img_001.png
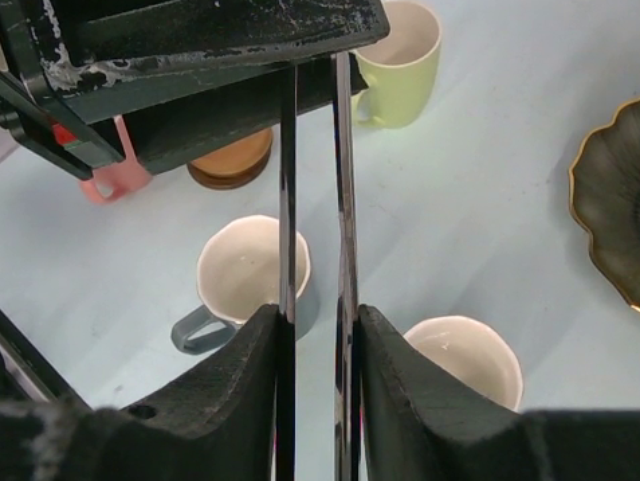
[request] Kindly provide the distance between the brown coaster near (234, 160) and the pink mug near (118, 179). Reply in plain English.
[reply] Between the brown coaster near (234, 160) and the pink mug near (118, 179), the distance is 11.5 centimeters.
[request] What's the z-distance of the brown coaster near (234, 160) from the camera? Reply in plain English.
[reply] The distance between the lens and the brown coaster near (234, 160) is 51.6 centimeters.
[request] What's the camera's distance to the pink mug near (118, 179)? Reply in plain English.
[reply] The z-distance from the camera to the pink mug near (118, 179) is 51.6 centimeters.
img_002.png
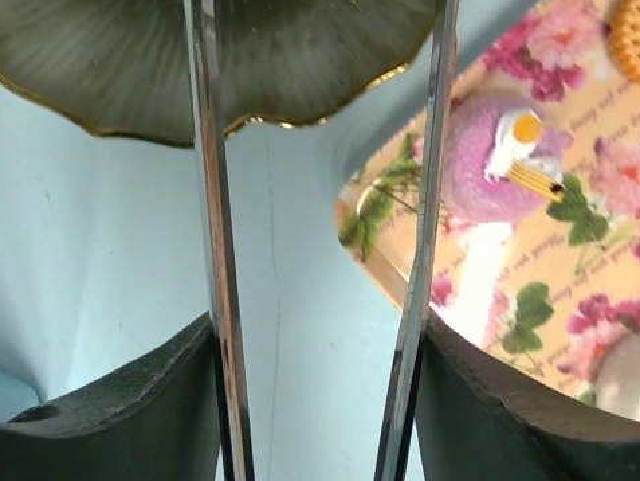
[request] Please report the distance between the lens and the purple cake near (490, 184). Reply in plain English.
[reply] The purple cake near (490, 184) has a depth from the camera of 21.0 centimeters.
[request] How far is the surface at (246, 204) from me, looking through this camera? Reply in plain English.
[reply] The surface at (246, 204) sits 24.9 centimeters from the camera.
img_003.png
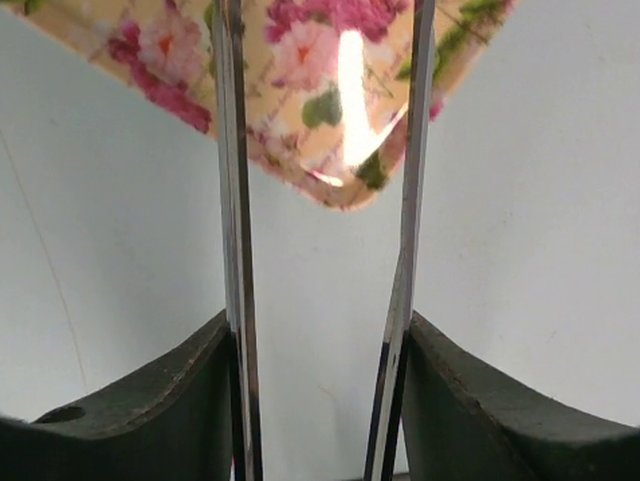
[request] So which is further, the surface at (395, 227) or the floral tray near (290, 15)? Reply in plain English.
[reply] Of the surface at (395, 227) and the floral tray near (290, 15), the one with the larger depth is the surface at (395, 227).
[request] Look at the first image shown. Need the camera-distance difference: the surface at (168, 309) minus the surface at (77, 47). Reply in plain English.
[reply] The depth gap between the surface at (77, 47) and the farther surface at (168, 309) is 36.9 centimeters.
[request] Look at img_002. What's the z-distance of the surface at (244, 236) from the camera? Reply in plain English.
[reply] The picture puts the surface at (244, 236) at a depth of 25.1 centimeters.
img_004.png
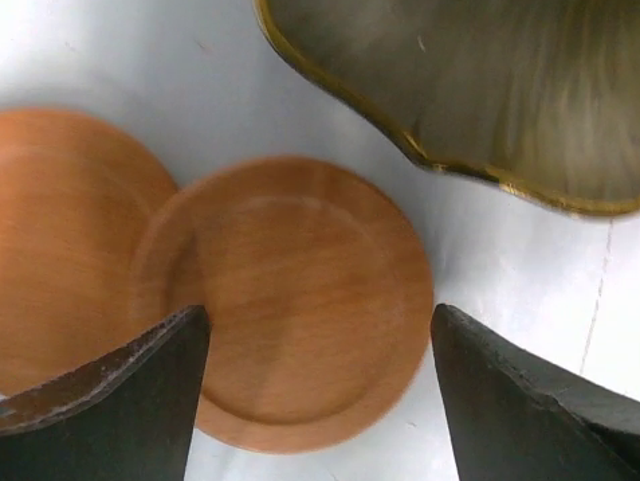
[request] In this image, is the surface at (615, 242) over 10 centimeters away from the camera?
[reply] Yes.
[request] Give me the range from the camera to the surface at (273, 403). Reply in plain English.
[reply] The surface at (273, 403) sits 16.4 centimeters from the camera.
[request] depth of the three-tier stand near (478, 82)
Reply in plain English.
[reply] The picture puts the three-tier stand near (478, 82) at a depth of 13.1 centimeters.
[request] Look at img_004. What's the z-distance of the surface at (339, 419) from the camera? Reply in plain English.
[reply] The surface at (339, 419) lies at roughly 16.2 centimeters from the camera.
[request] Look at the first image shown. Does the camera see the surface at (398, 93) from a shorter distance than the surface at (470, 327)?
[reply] No.
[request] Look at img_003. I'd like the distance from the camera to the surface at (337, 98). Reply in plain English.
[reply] Measured from the camera, the surface at (337, 98) is 26.9 centimeters away.
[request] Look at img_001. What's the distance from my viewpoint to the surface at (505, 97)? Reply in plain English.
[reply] Along the camera's viewing axis, the surface at (505, 97) is 54.3 centimeters out.
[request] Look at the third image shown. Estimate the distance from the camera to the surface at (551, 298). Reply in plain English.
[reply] From the look of it, the surface at (551, 298) is 32.9 centimeters from the camera.
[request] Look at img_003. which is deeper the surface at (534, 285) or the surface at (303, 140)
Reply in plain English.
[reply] Ranking the surface at (534, 285) and the surface at (303, 140) by depth, the farther comes out as the surface at (534, 285).
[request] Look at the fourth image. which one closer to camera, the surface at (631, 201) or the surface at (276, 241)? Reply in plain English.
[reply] Between the surface at (631, 201) and the surface at (276, 241), the one closer to the camera is the surface at (631, 201).
